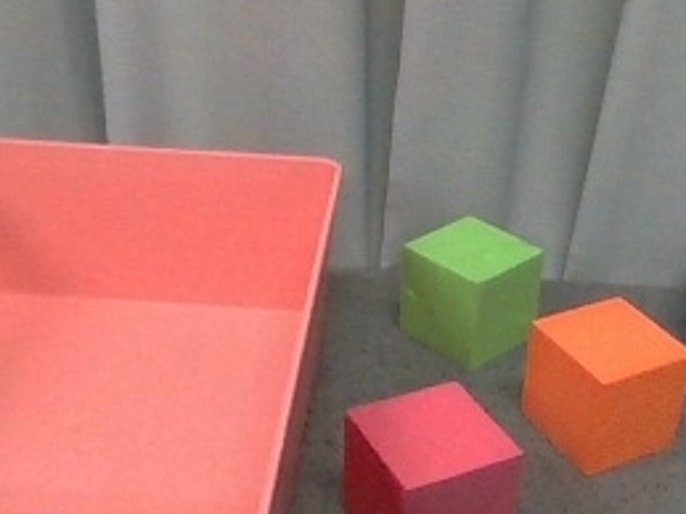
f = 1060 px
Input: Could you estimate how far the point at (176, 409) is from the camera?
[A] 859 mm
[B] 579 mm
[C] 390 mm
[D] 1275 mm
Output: B
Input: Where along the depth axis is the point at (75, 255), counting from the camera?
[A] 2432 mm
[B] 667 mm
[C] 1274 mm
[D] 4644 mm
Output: B
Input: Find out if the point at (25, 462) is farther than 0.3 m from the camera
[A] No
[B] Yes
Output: B
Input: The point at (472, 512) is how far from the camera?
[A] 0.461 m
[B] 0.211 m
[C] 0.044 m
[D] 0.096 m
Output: A
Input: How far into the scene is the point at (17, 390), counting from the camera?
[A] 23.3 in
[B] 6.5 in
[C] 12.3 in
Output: A
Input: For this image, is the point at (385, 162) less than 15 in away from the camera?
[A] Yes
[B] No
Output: B
